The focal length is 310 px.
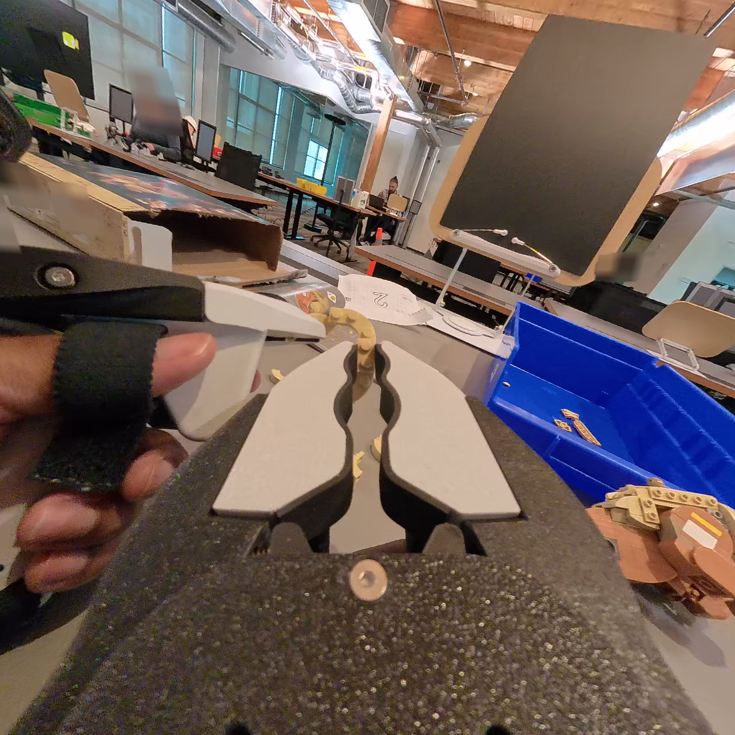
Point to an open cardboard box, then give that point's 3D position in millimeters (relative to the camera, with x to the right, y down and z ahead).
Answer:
(159,234), at (-244, -155, 361)

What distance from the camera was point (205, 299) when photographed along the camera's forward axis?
0.359 feet

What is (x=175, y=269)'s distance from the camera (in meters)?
0.433

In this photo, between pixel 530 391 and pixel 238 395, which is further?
pixel 530 391

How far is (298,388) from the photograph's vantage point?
97 millimetres

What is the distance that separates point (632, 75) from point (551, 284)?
6.123 ft

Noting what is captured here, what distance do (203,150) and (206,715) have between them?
3.883 metres

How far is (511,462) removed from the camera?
0.245 feet

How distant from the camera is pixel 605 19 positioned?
3.087 meters

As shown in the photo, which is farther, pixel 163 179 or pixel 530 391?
pixel 163 179

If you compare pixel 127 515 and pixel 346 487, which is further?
pixel 127 515

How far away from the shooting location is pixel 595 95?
537 mm

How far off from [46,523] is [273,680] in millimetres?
99

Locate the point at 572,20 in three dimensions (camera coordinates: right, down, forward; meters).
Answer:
(0.377, -0.637, 0.565)

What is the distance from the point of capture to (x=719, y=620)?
0.705 ft

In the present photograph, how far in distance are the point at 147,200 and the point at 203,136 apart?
3.369m

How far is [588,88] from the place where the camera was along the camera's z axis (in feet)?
1.776

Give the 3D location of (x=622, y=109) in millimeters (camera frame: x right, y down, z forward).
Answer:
(432, -437, 522)

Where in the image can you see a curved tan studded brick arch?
[364, 346]
